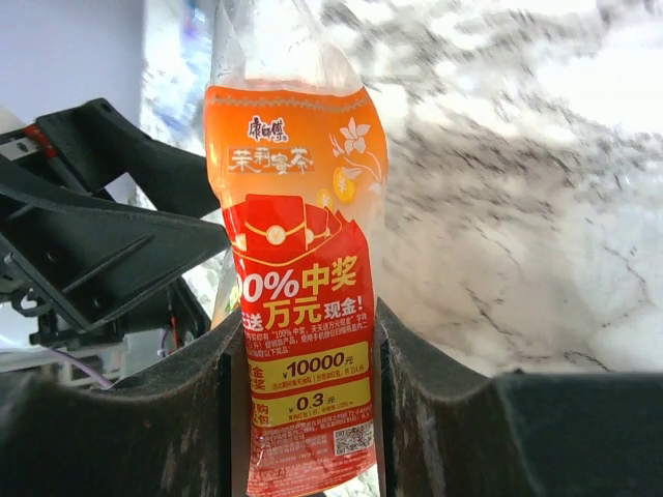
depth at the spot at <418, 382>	7.0 centimeters
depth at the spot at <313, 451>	11.5 centimeters
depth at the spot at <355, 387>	11.7 centimeters
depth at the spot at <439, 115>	19.3 centimeters
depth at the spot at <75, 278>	19.2 centimeters
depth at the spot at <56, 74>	58.7 centimeters
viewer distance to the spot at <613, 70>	13.6 centimeters
